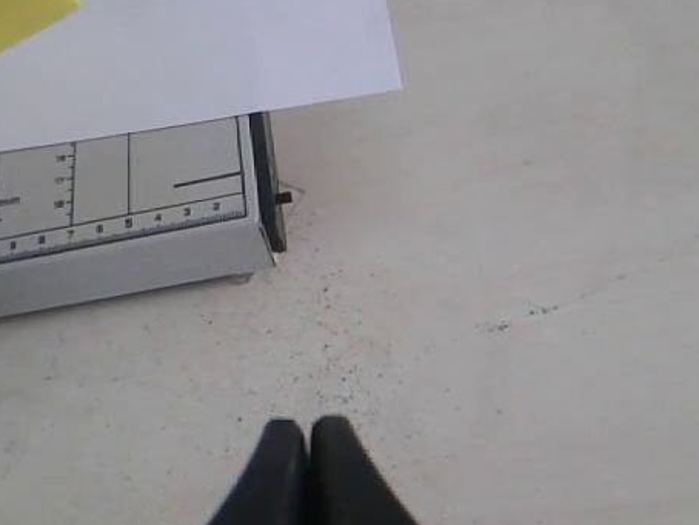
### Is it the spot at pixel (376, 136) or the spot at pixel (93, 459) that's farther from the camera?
spot at pixel (376, 136)

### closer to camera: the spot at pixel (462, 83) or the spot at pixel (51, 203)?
spot at pixel (51, 203)

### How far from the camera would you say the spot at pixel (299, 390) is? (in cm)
24.9

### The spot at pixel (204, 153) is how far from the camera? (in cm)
25.6

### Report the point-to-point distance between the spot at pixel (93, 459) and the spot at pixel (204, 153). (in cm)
10.8

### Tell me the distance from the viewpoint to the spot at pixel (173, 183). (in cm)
25.1

